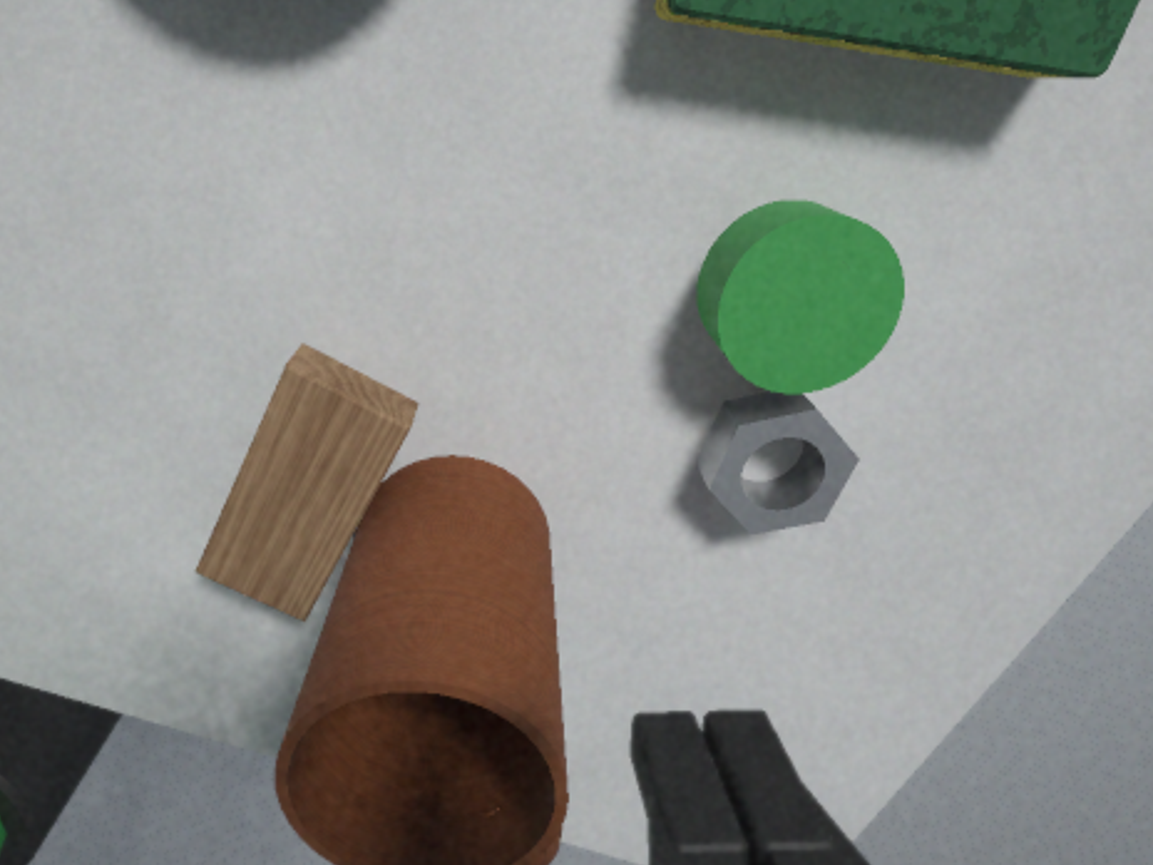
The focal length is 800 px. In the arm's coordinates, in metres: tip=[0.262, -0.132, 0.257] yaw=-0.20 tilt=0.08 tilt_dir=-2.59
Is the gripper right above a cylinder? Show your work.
Cylinder: pixel (801, 294)
Going straight down, the gripper lands at: (593, 356)
Offset right in the picture ≈ 0.050 m
Offset up in the picture ≈ 0.024 m
Picture right, in the arm's axes = (cos(yaw), sin(yaw)) = (cos(-0.20), sin(-0.20)) = (0.980, -0.199)
Picture up, in the arm's axes = (-sin(yaw), cos(yaw)) = (0.199, 0.980)
Move = offset right × picture right + offset up × picture up = 0.050 × (0.980, -0.199) + 0.024 × (0.199, 0.980) = (0.054, 0.014) m
Goal = tip + move = (0.262, -0.132) + (0.054, 0.014) = (0.316, -0.118) m
Distance to move = √(0.054² + 0.014²) = 0.056 m
Lined up (within 0.02 m)? 0.056 ≥ 0.02, so no
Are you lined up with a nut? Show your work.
Nut: pixel (791, 488)
Going straight down, the gripper lands at: (593, 356)
Offset right in the picture ≈ 0.064 m
Offset up in the picture ≈ -0.041 m
Picture right, in the arm's axes = (cos(yaw), sin(yaw)) = (cos(-0.20), sin(-0.20)) = (0.980, -0.199)
Picture up, in the arm's axes = (-sin(yaw), cos(yaw)) = (0.199, 0.980)
Move = offset right × picture right + offset up × picture up = 0.064 × (0.980, -0.199) + (-0.041) × (0.199, 0.980) = (0.055, -0.053) m
Goal = tip + move = (0.262, -0.132) + (0.055, -0.053) = (0.317, -0.185) m
Distance to move = √(0.055² + (-0.053)²) = 0.076 m
Lined up (within 0.02 m)? 0.076 ≥ 0.02, so no
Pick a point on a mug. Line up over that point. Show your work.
Mug: pixel (446, 630)
Going straight down, the gripper lands at: (593, 356)
Offset right in the picture ≈ -0.040 m
Offset up in the picture ≈ -0.035 m
Picture right, in the arm's axes = (cos(yaw), sin(yaw)) = (cos(-0.20), sin(-0.20)) = (0.980, -0.199)
Picture up, in the arm's axes = (-sin(yaw), cos(yaw)) = (0.199, 0.980)
Move = offset right × picture right + offset up × picture up = -0.040 × (0.980, -0.199) + (-0.035) × (0.199, 0.980) = (-0.046, -0.026) m
Goal = tip + move = (0.262, -0.132) + (-0.046, -0.026) = (0.216, -0.158) m
Distance to move = √((-0.046)² + (-0.026)²) = 0.053 m
Lined up to begin with (within 0.02 m)? 0.053 ≥ 0.02, so no
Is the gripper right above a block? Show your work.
Block: pixel (306, 480)
Going straight down, the gripper lands at: (593, 356)
Offset right in the picture ≈ -0.089 m
Offset up in the picture ≈ -0.032 m
Picture right, in the arm's axes = (cos(yaw), sin(yaw)) = (cos(-0.20), sin(-0.20)) = (0.980, -0.199)
Picture up, in the arm's axes = (-sin(yaw), cos(yaw)) = (0.199, 0.980)
Move = offset right × picture right + offset up × picture up = -0.089 × (0.980, -0.199) + (-0.032) × (0.199, 0.980) = (-0.094, -0.014) m
Goal = tip + move = (0.262, -0.132) + (-0.094, -0.014) = (0.168, -0.146) m
Distance to move = √((-0.094)² + (-0.014)²) = 0.095 m
Lined up (within 0.02 m)? 0.095 ≥ 0.02, so no
